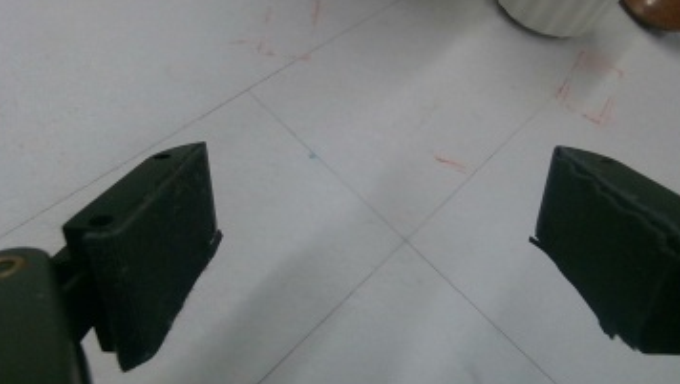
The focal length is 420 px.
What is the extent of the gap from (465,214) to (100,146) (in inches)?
5.58

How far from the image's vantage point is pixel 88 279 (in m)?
0.070

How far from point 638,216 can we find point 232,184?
127mm

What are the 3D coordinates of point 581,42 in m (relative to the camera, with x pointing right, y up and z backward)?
(0.130, 0.080, -0.222)

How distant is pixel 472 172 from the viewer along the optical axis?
17.3 cm

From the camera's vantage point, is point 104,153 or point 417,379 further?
point 104,153

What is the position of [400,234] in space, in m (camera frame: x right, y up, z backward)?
(0.023, -0.016, -0.155)

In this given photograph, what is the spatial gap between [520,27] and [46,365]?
0.243m

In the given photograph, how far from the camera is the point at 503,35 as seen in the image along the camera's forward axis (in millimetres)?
217

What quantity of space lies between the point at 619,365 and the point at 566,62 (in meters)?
0.149

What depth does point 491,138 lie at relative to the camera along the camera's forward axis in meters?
0.183

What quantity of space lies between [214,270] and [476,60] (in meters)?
0.158

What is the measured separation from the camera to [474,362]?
13.5 centimetres

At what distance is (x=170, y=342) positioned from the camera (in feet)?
0.417

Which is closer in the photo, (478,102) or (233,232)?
(233,232)

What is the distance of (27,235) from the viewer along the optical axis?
137mm

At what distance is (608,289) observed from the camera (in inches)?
3.00

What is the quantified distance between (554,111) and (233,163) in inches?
5.87

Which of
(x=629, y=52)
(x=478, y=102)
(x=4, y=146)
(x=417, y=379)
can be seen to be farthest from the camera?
(x=629, y=52)

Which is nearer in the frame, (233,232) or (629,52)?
(233,232)

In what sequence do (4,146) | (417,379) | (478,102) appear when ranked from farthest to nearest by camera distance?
(478,102)
(4,146)
(417,379)

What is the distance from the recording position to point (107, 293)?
6.9 centimetres

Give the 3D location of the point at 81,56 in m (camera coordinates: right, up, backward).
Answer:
(-0.108, 0.057, -0.177)
